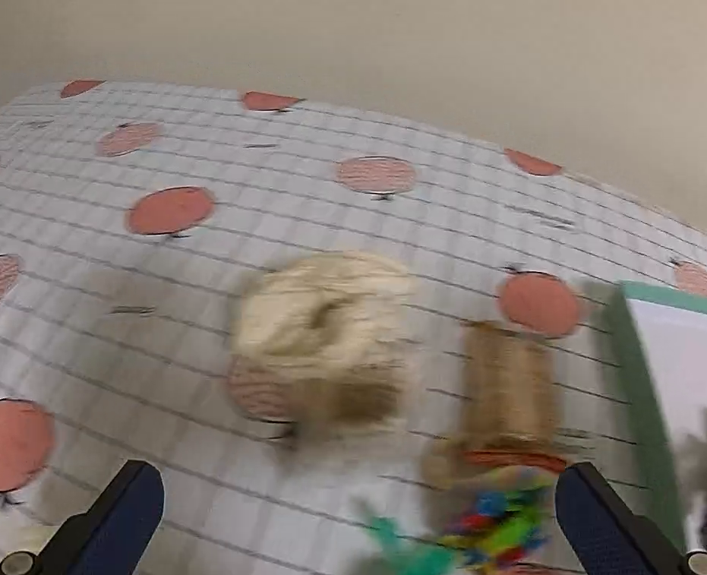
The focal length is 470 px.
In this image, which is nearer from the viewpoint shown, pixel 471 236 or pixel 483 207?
pixel 471 236

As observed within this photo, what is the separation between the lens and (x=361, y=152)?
43.3 cm

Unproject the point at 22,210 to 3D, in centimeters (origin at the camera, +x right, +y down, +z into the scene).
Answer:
(-30.2, -7.9, 34.6)

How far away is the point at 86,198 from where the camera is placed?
0.359 m

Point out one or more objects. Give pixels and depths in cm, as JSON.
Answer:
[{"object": "tray", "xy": [644, 373], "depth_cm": 25.3}, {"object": "colourful toy", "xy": [492, 525], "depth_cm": 17.6}, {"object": "snack packet", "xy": [507, 396], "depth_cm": 22.9}]

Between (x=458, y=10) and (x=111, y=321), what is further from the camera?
(x=458, y=10)

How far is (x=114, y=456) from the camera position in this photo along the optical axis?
0.214 meters

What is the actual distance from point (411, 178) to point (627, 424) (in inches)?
10.67

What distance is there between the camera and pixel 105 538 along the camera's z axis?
0.071 metres

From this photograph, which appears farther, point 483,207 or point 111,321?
point 483,207

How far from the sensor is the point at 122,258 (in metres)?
0.313

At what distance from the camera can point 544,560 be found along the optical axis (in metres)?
0.197

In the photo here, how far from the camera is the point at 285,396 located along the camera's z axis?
252mm

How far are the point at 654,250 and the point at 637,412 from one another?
0.212 metres

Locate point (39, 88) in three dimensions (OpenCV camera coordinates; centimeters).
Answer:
(-46.6, -31.1, 53.8)

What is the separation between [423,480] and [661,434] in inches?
5.79

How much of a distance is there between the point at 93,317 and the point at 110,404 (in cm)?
6.9

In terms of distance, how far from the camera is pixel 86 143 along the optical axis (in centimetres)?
42.4
